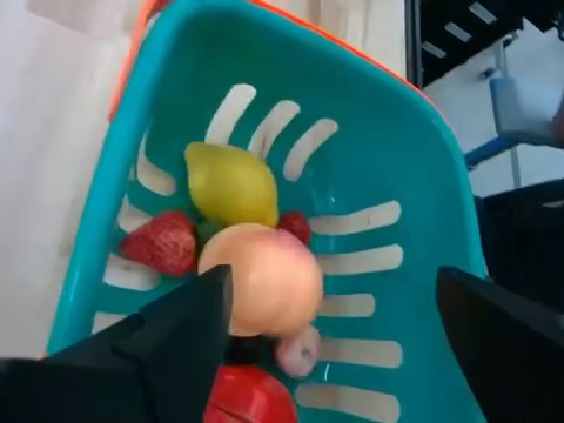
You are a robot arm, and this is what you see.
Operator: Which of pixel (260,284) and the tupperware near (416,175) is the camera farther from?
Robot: That would be the tupperware near (416,175).
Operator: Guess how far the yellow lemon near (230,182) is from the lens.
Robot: It's roughly 19.3 centimetres from the lens.
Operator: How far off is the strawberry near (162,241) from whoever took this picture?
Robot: Estimated at 18.5 centimetres.
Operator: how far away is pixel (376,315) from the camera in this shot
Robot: Maybe 22.2 centimetres.
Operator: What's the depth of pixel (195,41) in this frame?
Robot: About 15.9 centimetres from the camera.
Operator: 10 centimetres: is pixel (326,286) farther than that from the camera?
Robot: Yes
